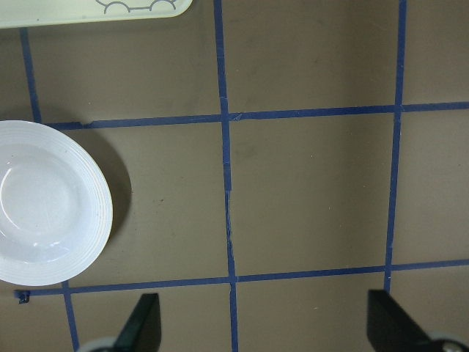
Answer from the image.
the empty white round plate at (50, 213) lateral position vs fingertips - 10.6 in to the left
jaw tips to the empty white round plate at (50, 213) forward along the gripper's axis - 12.1 in
